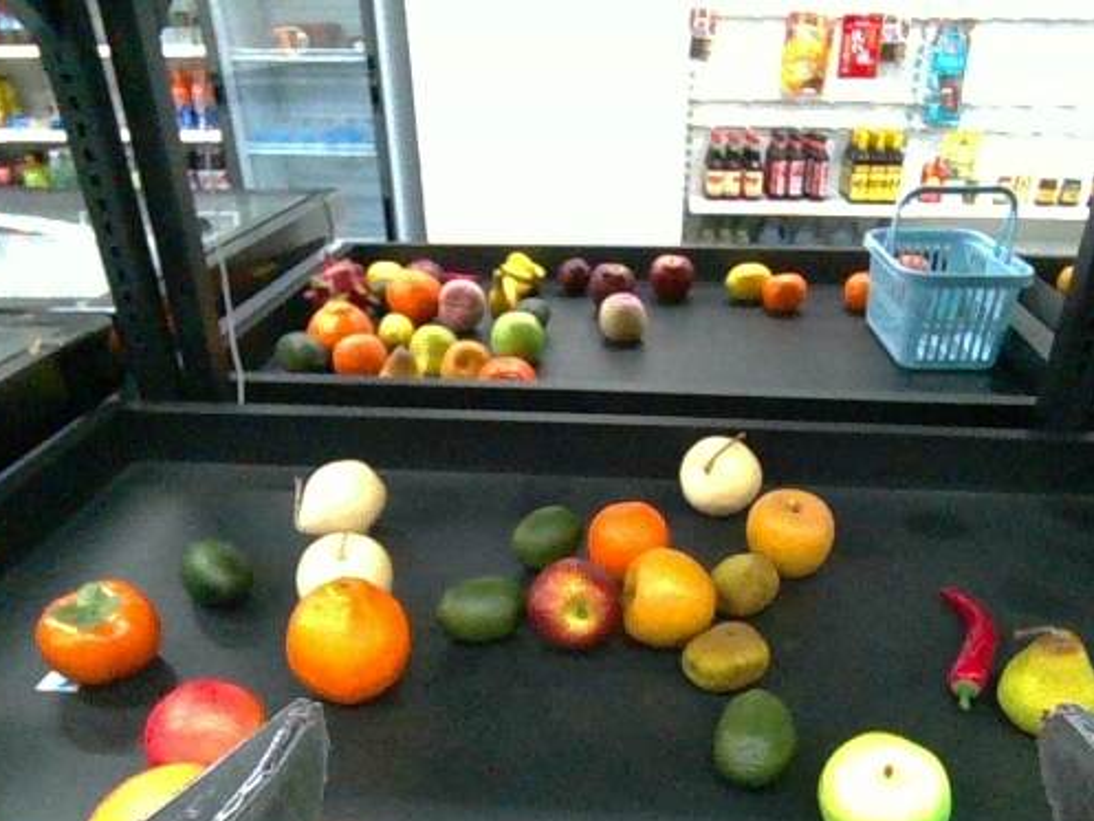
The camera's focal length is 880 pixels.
[request] Working right-to-left across the frame, which of the round orange at x=624, y=533 and the stem at x=793, y=505 gets handled last, the stem at x=793, y=505 or the round orange at x=624, y=533?
A. the round orange
B. the stem
[reply] A
[request] If you widened the canvas to add room next to the round orange at x=624, y=533 on the side away from the stem at x=793, y=505, which edge would you extend, right or left?
A. right
B. left
[reply] B
[request] If the gripper were lined up over the small dull olive-yellow fruit at x=745, y=584 but meant to reach the shiny red apple at x=569, y=601, which way should it shift in the image, right or left?
A. left
B. right
[reply] A
[request] Using clock directions with 12 straight ahead, is the small dull olive-yellow fruit at x=745, y=584 nearer 9 o'clock or 3 o'clock for someone in front of the camera facing it?
A. 3 o'clock
B. 9 o'clock
[reply] B
